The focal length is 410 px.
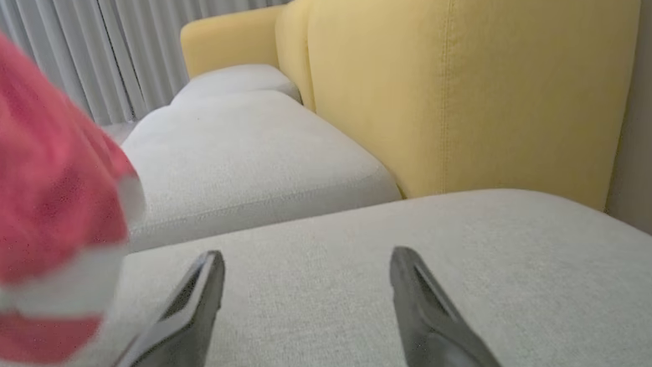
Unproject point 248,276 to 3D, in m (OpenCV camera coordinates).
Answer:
(-0.066, 0.079, 0.341)

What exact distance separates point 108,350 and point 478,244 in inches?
11.95

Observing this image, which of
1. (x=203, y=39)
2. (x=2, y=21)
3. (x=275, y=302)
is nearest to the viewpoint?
(x=275, y=302)

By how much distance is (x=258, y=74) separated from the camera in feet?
7.307

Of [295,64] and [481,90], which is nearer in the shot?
[481,90]

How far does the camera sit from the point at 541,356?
236 mm

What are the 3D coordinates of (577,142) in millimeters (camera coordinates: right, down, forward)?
(368, -59, 631)

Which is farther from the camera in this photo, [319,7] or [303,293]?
[319,7]

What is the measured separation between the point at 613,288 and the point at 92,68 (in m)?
3.888

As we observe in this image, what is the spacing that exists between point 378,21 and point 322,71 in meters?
0.642

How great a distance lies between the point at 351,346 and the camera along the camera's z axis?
0.827ft

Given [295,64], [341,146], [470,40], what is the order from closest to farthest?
[470,40], [341,146], [295,64]

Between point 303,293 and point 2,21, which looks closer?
point 303,293

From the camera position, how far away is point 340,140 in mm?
835

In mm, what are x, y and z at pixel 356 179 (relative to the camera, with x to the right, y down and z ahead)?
(48, -5, 677)

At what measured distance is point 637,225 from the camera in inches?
25.88

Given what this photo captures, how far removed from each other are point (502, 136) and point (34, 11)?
3.822 meters

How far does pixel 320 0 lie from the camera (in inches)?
53.77

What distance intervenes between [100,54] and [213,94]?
2208 millimetres

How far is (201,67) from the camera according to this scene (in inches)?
110.46

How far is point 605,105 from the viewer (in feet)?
2.035

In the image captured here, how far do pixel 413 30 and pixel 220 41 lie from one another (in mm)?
2378

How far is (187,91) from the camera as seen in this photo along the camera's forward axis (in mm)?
2101
